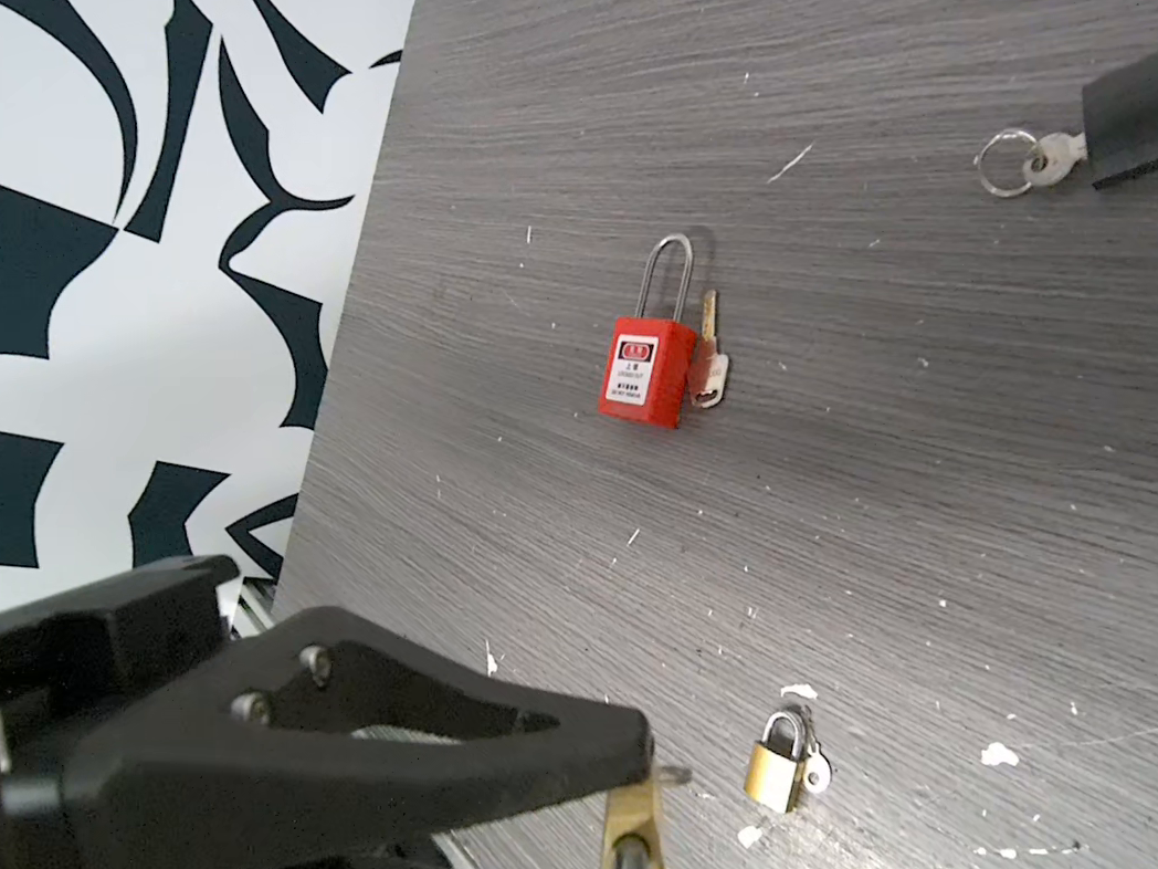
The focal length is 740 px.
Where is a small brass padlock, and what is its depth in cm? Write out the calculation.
Pixel: (789, 770)
Opposite edges: (772, 810), (811, 719)
Size in pixels = sqrt((811 - 772)^2 + (810 - 719)^2) = 99 px
True size ≈ 3.7 cm
Depth = focal length * true size / size in pixels = 740 * 3.7 / 99 = 27.7 cm
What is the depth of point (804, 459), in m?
0.309
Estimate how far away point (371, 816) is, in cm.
10.8
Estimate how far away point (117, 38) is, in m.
0.551
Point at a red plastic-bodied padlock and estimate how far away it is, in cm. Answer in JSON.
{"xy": [649, 349], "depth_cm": 35.1}
